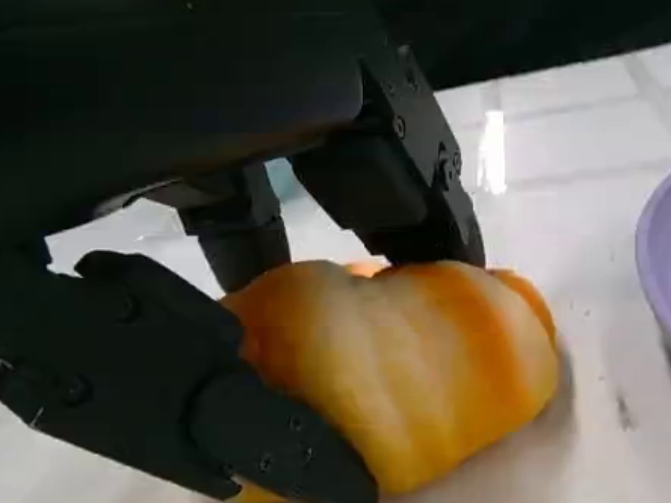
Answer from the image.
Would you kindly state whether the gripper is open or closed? Partly closed, around an item
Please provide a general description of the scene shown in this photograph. Black mechanical fingers are positioned around a golden-brown, bread-like item on a pale, glossy surface marked with lines resembling tile joints. Part of a rounded purple object is visible at the right edge.
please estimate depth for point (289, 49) From where the picture was taken, point (289, 49) is about 3.2 inches away.
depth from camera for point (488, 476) Point (488, 476) lies at roughly 5.4 inches from the camera.
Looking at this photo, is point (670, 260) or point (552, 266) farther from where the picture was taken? As for point (670, 260) and point (552, 266), the farther away is point (552, 266).
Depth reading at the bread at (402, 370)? The bread at (402, 370) lies at roughly 5.0 inches from the camera.
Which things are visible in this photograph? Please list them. Black gripper, bread, purple rounded object, pale surface
